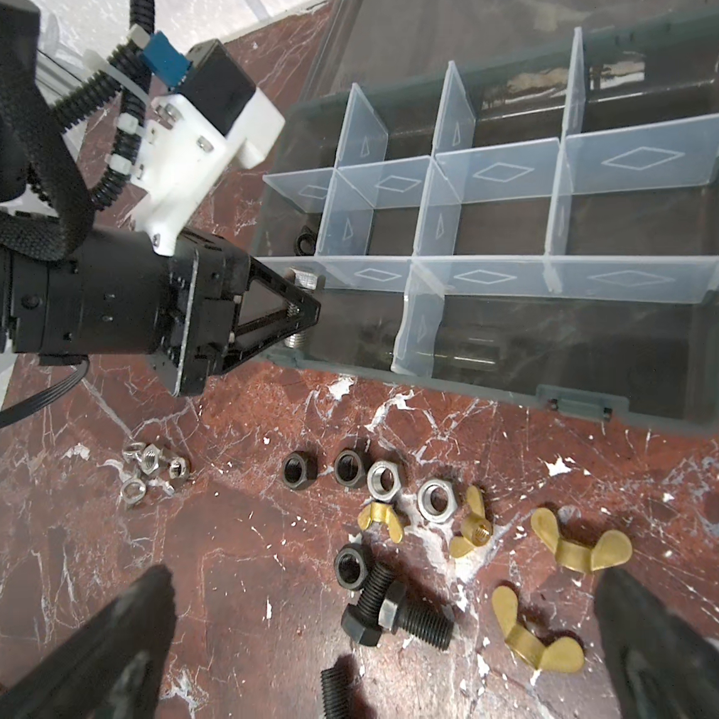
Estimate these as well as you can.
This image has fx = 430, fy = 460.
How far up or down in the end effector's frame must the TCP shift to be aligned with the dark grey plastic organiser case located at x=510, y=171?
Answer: Up by 0.060m.
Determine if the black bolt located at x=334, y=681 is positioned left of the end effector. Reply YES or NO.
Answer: YES.
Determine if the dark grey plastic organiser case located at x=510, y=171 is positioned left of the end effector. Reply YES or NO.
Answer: NO.
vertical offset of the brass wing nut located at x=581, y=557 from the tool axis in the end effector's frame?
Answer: Down by 0.096m.
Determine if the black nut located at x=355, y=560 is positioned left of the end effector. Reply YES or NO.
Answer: YES.
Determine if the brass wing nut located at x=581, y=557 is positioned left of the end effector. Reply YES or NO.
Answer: NO.
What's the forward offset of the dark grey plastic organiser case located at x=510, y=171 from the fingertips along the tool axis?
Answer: Around 0.208m.
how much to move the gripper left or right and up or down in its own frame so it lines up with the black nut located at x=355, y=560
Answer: Left by 0.013m, down by 0.159m.
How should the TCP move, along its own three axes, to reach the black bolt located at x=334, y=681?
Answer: Left by 0.025m, down by 0.201m, forward by 0.085m.
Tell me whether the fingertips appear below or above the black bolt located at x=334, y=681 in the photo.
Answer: Above.
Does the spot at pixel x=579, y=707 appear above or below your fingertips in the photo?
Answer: Below.
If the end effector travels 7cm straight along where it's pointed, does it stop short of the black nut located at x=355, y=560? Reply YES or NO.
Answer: YES.
